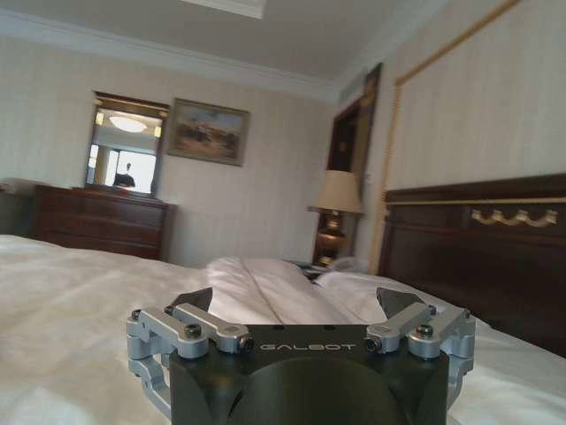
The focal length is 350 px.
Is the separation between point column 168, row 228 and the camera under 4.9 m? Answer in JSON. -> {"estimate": true}
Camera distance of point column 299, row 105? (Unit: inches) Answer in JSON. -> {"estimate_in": 152.7}
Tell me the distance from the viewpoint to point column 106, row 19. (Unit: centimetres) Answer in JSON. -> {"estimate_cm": 323.2}
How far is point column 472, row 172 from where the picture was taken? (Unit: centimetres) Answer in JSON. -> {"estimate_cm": 153.5}
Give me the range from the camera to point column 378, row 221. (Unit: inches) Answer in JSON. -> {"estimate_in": 94.0}
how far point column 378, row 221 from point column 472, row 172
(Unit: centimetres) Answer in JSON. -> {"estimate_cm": 90.4}
